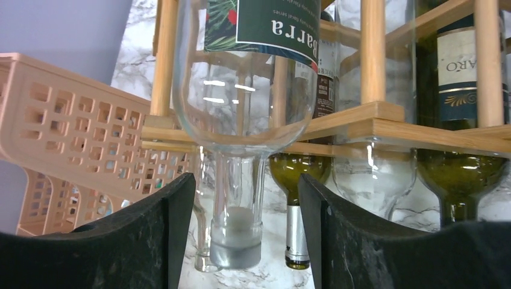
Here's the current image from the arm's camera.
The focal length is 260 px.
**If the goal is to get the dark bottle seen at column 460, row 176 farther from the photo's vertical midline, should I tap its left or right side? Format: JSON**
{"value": "left"}

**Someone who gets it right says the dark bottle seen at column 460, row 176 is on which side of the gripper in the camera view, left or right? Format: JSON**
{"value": "right"}

